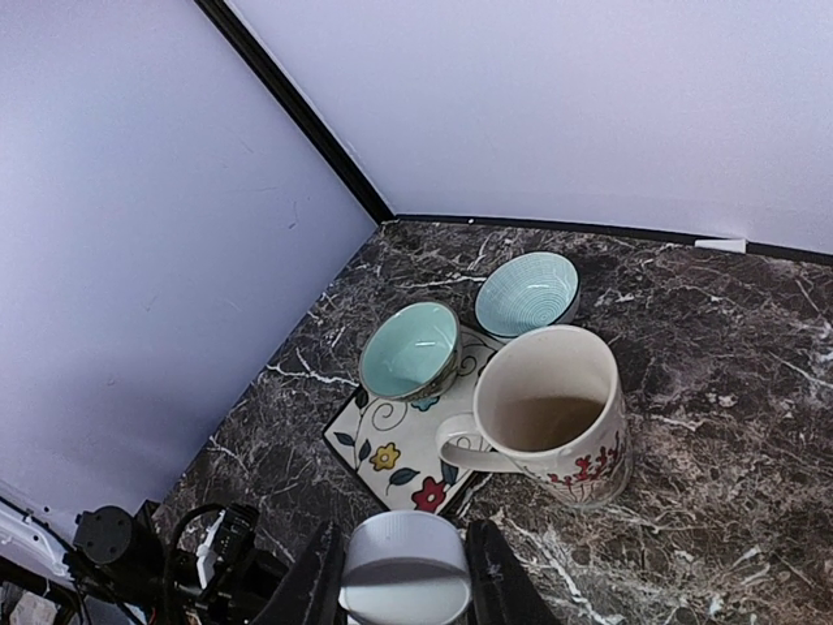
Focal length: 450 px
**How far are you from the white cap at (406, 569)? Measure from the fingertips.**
0.7 in

